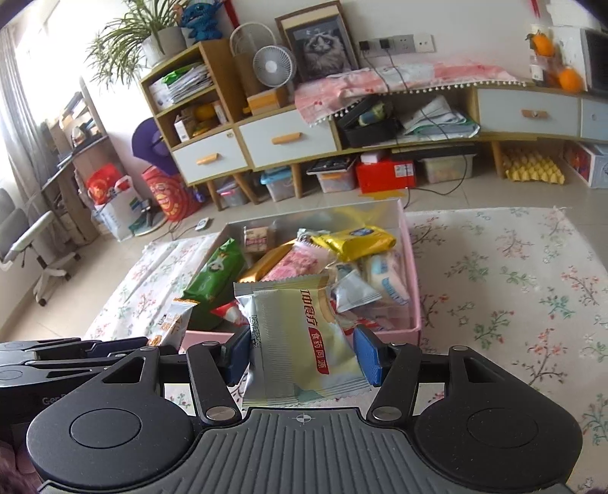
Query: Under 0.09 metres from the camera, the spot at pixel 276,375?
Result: no
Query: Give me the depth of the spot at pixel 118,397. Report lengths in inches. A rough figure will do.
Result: Around 2 inches.
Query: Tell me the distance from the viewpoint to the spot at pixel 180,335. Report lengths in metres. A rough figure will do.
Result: Approximately 0.19 metres.
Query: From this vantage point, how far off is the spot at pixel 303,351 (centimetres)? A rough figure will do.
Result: It's roughly 13 centimetres from the lens.
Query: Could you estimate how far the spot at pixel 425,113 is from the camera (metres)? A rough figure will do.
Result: Its depth is about 0.83 metres.
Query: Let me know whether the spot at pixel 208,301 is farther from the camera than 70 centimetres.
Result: no
